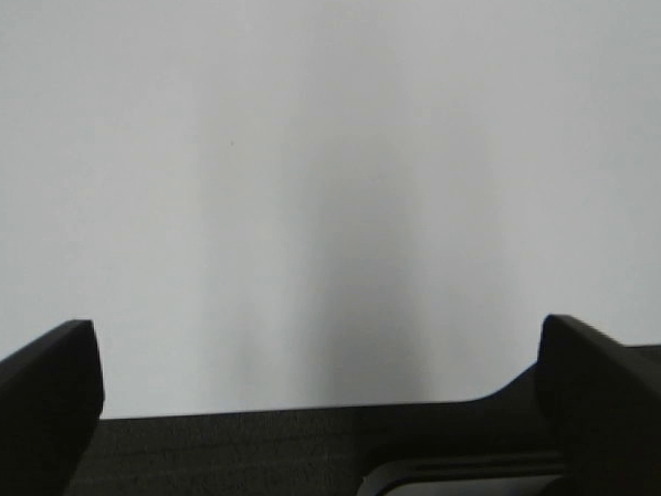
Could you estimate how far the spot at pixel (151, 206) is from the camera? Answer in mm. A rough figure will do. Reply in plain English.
Close to 303 mm.
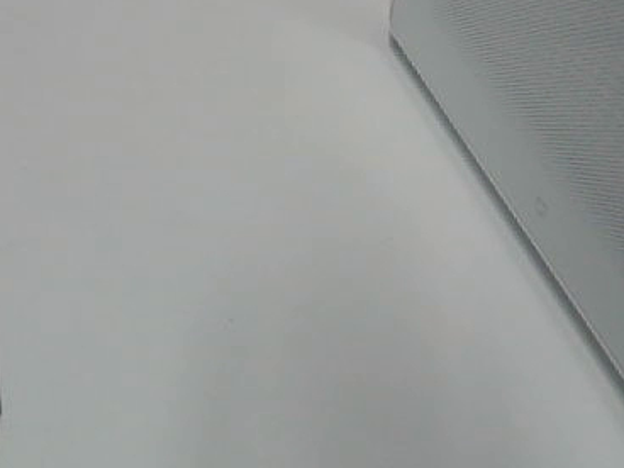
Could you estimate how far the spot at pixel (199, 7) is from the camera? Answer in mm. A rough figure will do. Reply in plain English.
Close to 527 mm.
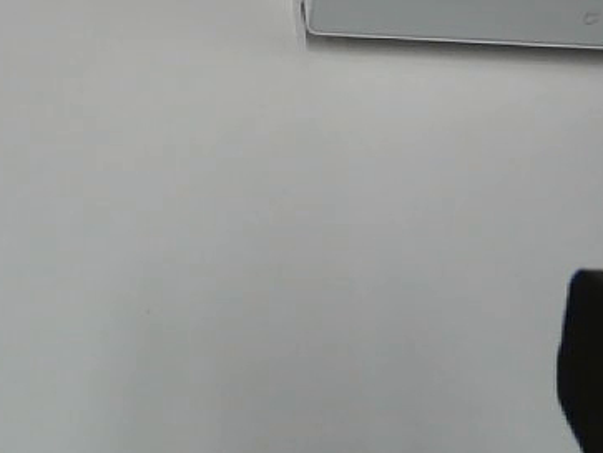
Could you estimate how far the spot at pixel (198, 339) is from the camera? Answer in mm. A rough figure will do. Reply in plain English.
Close to 391 mm.
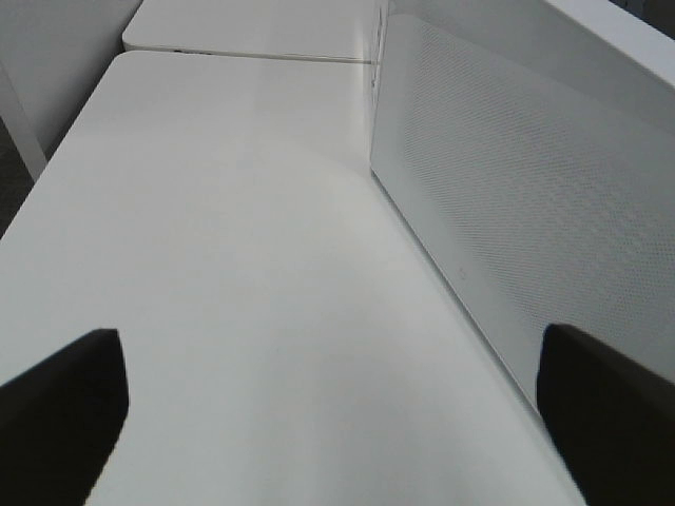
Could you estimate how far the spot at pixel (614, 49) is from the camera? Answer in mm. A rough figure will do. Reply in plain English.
Close to 225 mm.
